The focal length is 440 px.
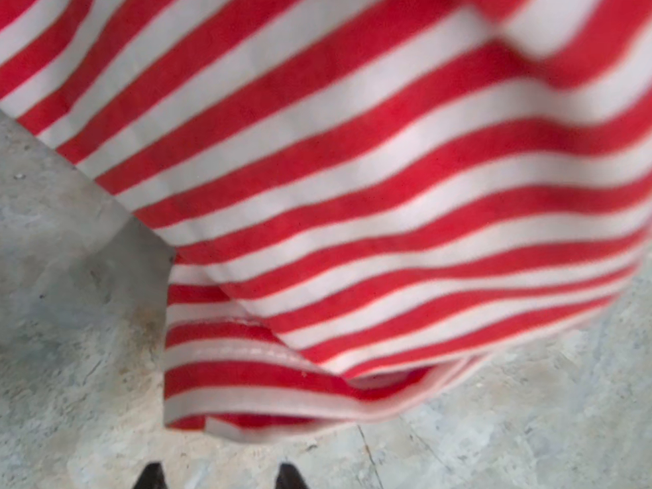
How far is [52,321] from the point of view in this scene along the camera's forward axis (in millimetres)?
106

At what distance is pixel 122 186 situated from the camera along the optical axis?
3.41 inches

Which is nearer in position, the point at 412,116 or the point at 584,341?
the point at 412,116

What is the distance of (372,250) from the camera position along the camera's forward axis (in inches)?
3.10

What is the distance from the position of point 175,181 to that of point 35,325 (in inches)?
2.44

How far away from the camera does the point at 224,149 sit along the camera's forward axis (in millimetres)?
73

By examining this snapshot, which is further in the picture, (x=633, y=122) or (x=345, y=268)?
(x=345, y=268)

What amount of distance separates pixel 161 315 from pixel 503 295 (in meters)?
0.08

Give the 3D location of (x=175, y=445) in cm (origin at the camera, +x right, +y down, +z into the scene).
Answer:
(-4.5, 5.6, 12.8)

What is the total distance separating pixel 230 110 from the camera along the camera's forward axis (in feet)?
0.23

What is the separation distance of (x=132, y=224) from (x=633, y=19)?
0.320 feet

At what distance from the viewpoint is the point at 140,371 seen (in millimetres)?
118

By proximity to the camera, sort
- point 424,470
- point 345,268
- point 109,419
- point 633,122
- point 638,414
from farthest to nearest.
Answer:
point 638,414, point 424,470, point 109,419, point 345,268, point 633,122

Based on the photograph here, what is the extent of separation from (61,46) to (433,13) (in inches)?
2.75

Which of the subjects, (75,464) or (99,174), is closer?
(99,174)

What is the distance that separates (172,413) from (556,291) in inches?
2.91

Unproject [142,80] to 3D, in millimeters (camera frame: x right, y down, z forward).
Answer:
(-32, -27, 71)

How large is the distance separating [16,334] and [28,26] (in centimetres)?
7.2

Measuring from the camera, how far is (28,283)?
101mm

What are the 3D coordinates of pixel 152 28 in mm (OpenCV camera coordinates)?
(-28, -33, 66)

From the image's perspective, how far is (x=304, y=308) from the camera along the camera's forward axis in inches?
3.40

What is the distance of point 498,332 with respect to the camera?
3.54 inches

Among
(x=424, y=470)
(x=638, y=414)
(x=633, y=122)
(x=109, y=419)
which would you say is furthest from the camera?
(x=638, y=414)
